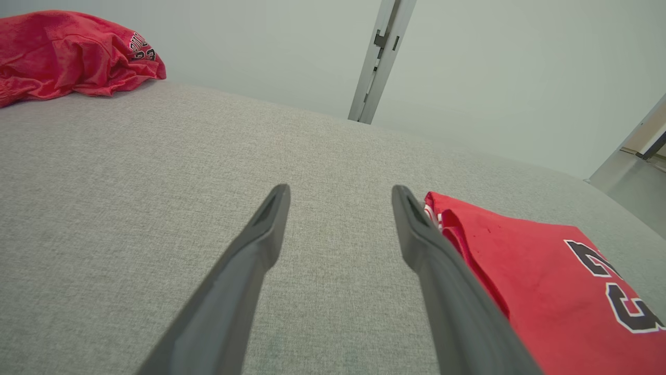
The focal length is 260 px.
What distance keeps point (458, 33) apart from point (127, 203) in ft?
2.570

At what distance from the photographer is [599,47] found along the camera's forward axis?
68.7 centimetres

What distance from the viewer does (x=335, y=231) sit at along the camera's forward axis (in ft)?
0.749

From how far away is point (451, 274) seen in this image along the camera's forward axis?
66mm

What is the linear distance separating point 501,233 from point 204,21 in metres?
0.735

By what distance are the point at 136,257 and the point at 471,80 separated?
84.9 cm

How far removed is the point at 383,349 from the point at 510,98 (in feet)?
2.852

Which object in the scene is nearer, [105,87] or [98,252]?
[98,252]

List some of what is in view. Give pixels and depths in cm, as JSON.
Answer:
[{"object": "jersey", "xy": [540, 281], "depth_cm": 20.7}]

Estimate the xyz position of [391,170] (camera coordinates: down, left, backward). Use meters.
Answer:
(-0.012, -0.077, -0.332)

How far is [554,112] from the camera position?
0.801m

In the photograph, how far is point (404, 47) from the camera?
26.24 inches

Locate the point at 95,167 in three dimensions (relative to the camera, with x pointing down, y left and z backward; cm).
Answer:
(-1.0, 21.3, -21.9)

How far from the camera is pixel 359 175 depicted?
303 mm

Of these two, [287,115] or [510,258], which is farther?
[287,115]

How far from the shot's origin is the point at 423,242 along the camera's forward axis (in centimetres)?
7.6

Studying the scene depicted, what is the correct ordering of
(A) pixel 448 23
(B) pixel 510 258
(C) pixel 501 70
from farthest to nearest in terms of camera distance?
1. (C) pixel 501 70
2. (A) pixel 448 23
3. (B) pixel 510 258

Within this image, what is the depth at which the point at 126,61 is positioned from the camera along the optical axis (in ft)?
1.131
